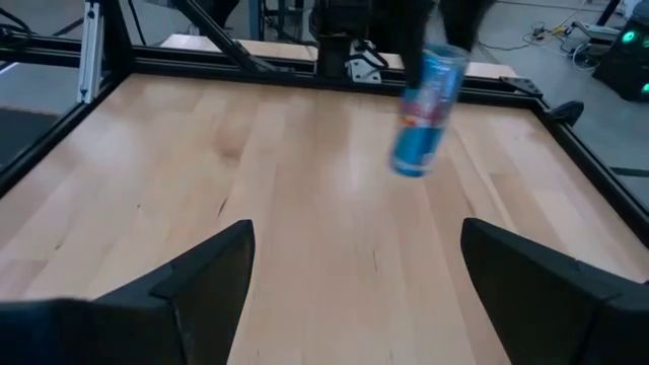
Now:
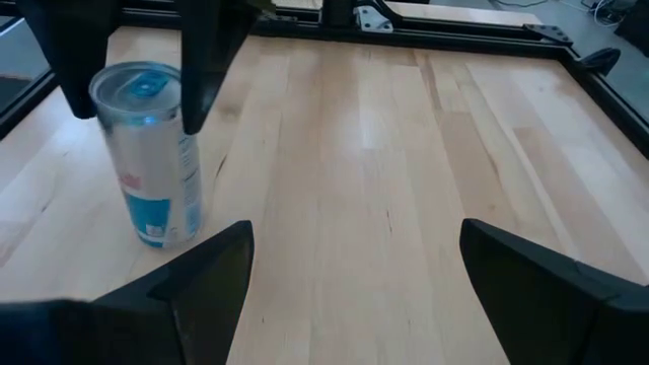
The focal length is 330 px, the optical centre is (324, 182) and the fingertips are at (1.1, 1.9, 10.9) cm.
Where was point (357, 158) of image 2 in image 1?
[346, 201]
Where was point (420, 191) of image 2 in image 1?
[403, 232]
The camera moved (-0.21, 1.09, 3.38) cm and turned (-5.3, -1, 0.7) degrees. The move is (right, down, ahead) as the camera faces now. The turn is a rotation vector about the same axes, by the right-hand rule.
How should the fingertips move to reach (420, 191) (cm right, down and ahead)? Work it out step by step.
In image 1: (403, 232)
Lens distortion: small
Corrected for the turn = (403, 232) rotated by (5.3, 1, -0.7) degrees = (409, 200)
Parallax in x = 409 - 420 = -11 px
Pixels from centre = 409 - 324 = 85 px
Depth = (focal length × move right - pixels from centre × move ahead) / parallax = (330 × (-0.21) - 85 × 3.38) / (-11) = (-69.3 - 287.3) / (-11) = -356.6 / (-11) = 32.4 cm
Right of the camera = (x - centre x) × depth / focal length = (420 - 324) × 32.4 / 330 = 9.4 cm
Down from the camera = (y - centre y) × depth / focal length = (191 - 182) × 32.4 / 330 = 0.9 cm
Offset = (right, down, depth) - fingertips = (9.4, 0.9, 32.4) - (1.1, 1.9, 10.9) = (8.3, -1.0, 21.5) cm
Between the fingers? no
